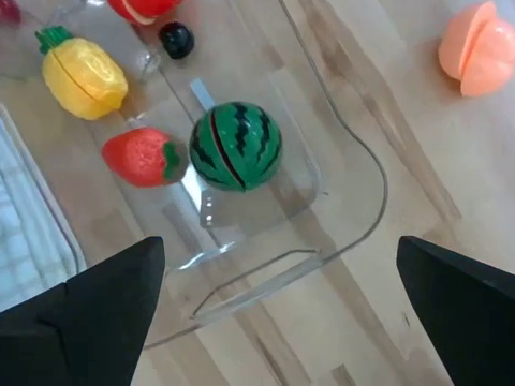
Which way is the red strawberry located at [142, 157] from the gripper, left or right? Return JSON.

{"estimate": "left"}

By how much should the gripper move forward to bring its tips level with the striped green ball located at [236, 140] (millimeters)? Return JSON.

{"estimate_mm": 114}

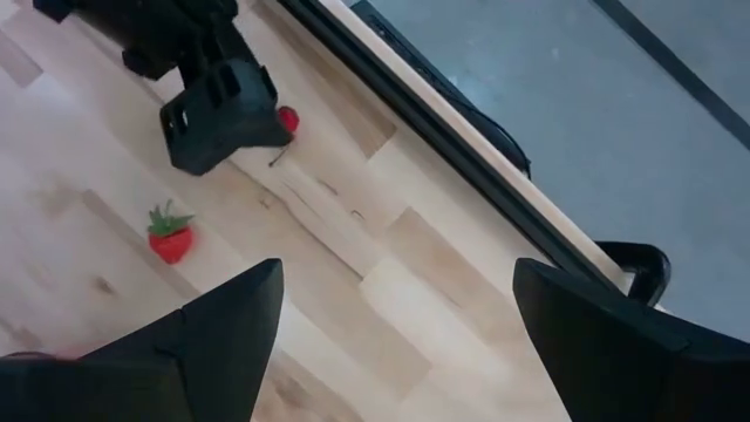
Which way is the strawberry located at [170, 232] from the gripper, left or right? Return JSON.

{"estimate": "left"}

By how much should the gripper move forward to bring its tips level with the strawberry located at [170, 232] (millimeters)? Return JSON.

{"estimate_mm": 174}

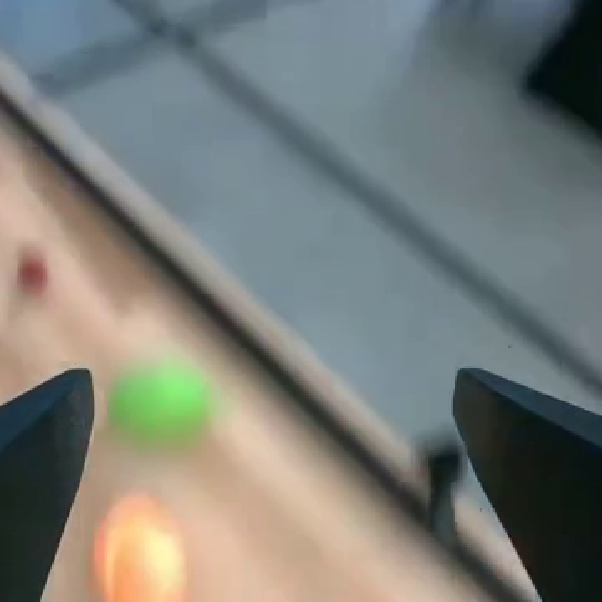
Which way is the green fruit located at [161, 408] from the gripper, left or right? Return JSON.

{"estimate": "left"}

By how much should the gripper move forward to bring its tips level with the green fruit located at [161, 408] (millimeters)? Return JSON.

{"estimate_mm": 212}

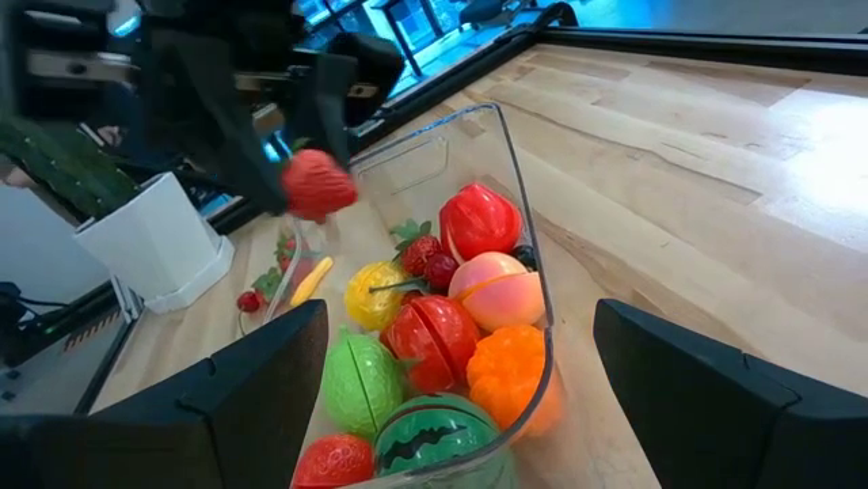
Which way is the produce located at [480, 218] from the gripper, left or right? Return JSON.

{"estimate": "right"}

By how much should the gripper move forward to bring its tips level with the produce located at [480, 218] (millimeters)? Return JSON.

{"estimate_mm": 190}

